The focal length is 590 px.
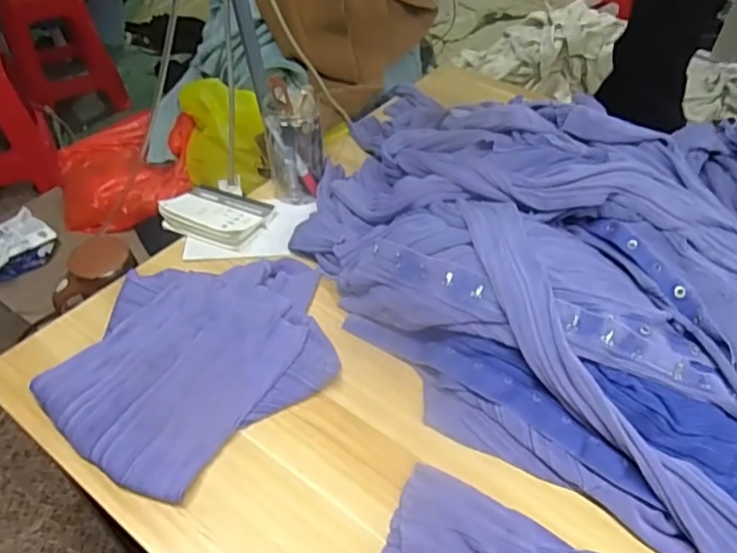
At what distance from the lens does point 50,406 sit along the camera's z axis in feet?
2.087

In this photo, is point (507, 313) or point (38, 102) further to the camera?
point (38, 102)

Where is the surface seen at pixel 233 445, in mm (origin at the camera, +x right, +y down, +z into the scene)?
(-141, 177, 629)

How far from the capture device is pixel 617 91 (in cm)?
163.7

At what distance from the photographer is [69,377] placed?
25.77 inches

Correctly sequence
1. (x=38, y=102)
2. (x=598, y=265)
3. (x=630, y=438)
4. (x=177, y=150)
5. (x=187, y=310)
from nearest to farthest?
(x=630, y=438)
(x=598, y=265)
(x=187, y=310)
(x=177, y=150)
(x=38, y=102)

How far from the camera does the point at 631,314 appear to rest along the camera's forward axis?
59.1 cm

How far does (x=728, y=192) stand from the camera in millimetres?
854

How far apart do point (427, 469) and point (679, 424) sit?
0.799 feet

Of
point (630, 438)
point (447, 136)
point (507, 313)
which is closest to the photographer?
point (630, 438)

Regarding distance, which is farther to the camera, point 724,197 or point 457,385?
point 724,197

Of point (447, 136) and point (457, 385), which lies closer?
point (457, 385)

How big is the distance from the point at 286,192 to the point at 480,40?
2.061 meters

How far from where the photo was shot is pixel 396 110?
1.067 m

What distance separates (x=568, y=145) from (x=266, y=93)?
0.416 meters

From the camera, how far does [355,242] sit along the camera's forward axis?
2.546 ft

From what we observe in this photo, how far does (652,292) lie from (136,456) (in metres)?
0.574

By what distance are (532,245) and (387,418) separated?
9.77 inches

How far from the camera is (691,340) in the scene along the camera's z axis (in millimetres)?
617

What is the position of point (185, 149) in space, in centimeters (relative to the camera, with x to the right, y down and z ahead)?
(-35.3, -24.5, 116.2)

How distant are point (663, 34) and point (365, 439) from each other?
1334 mm

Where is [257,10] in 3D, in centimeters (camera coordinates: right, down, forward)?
(-21.4, -51.5, 115.9)

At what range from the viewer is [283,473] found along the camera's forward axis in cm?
61.2
